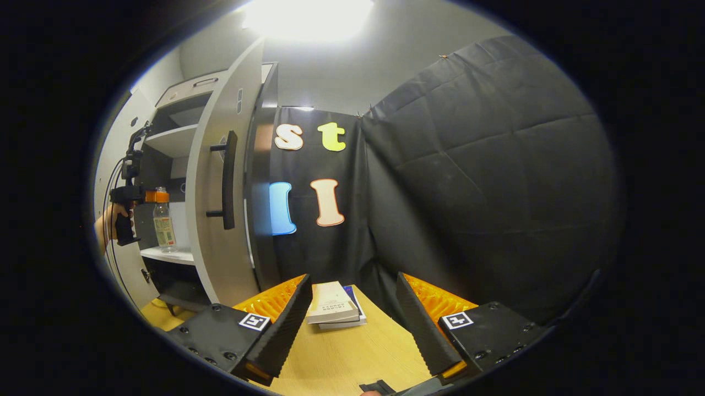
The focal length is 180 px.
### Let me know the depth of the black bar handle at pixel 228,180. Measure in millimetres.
roughly 184 millimetres

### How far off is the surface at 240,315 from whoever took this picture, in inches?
roughly 2.4 inches

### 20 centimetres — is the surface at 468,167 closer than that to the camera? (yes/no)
no

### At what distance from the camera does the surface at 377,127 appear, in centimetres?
roughly 109.5 centimetres

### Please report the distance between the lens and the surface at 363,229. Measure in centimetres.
roughly 110.5 centimetres

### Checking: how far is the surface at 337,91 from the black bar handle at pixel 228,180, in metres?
roughly 1.496 metres

